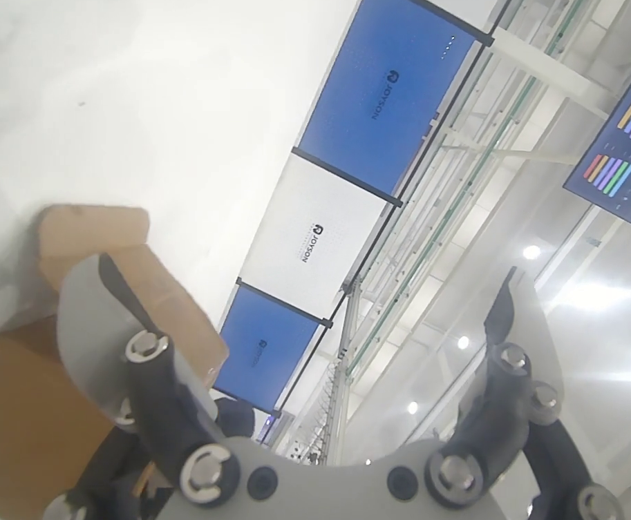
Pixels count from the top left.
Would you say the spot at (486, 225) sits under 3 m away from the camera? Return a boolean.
false

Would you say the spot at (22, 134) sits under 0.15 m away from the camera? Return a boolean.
true

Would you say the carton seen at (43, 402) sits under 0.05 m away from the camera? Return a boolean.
false

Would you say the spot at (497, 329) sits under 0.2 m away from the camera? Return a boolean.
true

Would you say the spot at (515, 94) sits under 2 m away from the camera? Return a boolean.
false

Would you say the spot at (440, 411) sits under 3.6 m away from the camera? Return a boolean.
false

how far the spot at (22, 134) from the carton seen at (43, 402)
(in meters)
0.10

